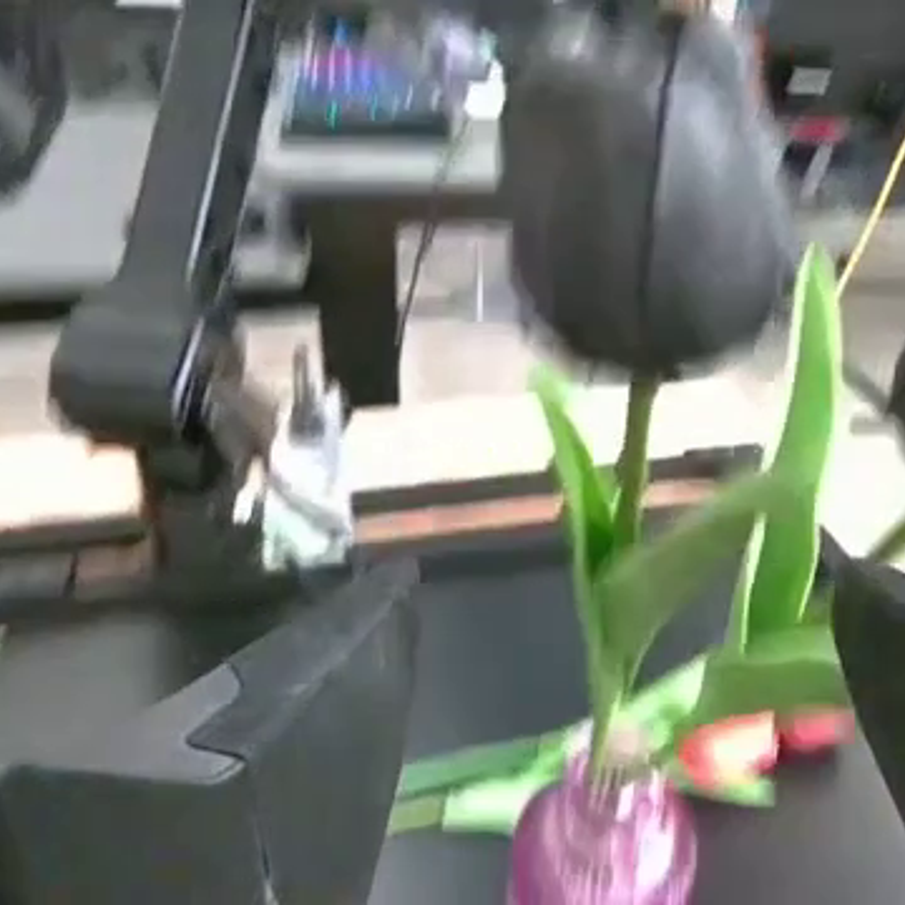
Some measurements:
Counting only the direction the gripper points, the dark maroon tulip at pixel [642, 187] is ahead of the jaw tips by 52 millimeters.
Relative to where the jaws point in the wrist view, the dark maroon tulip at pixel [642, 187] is 49 millimeters up.
